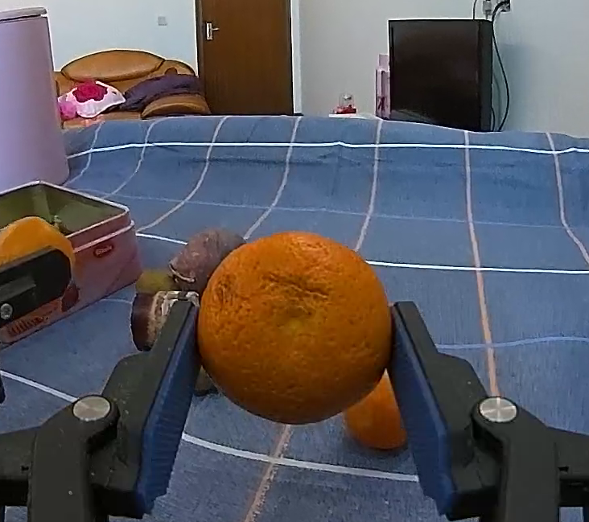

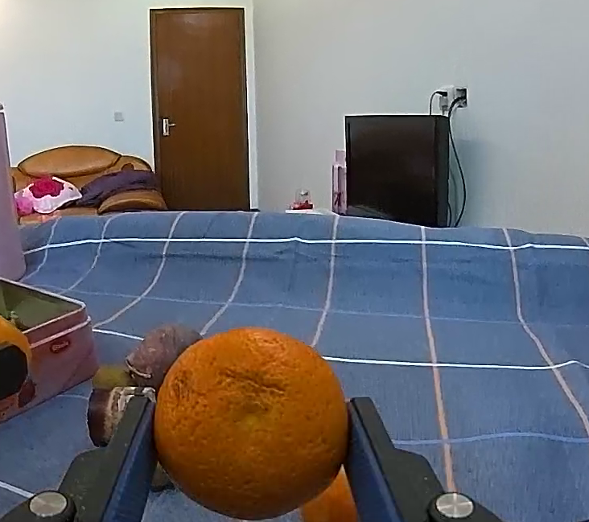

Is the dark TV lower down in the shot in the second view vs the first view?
yes
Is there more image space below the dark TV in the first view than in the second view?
yes
